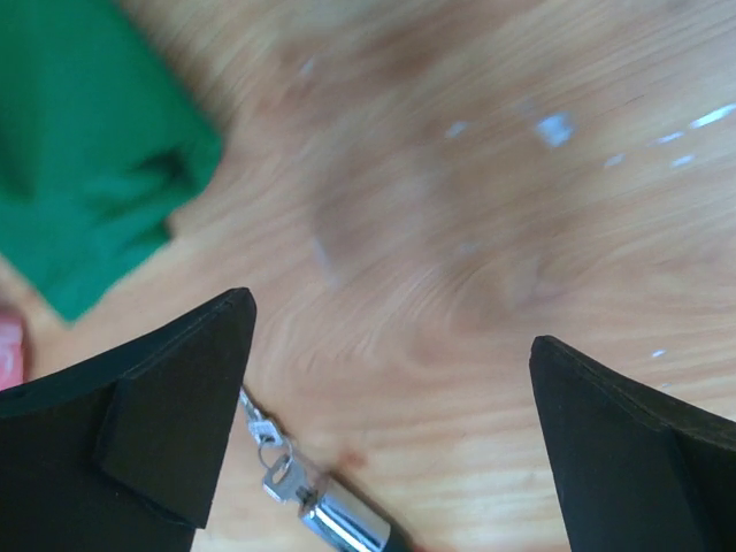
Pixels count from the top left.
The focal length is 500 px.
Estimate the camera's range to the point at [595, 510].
~10.1cm
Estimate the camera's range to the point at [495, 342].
~18.4cm
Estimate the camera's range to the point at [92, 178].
~15.2cm
